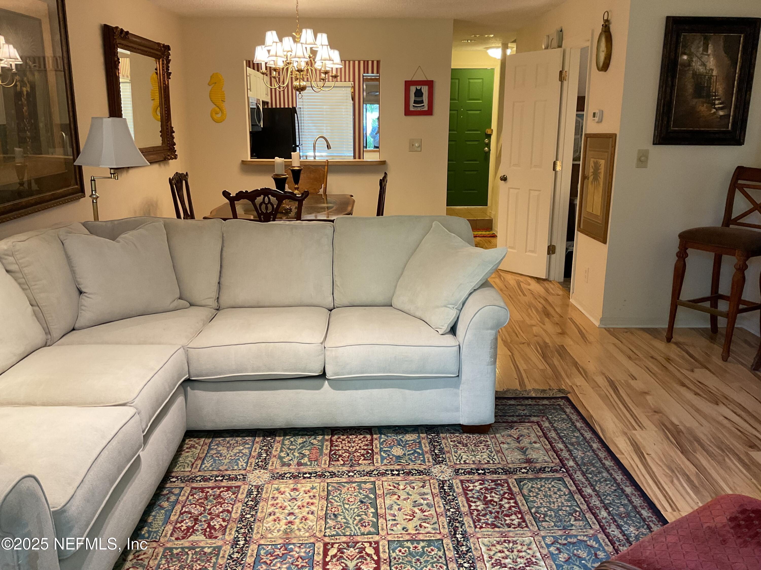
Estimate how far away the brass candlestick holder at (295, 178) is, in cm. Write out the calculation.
Endpoints: (300, 165), (295, 192)
Real span ≈ 24.4 cm
Span in pixels = √((300 − 295)² + (192 − 165)²) = 27 px
Focal length ≈ 640 px
Distance from the camera = focal length × real span ÷ span in pixels = 640 × 24.4 ÷ 27 = 578.4 cm
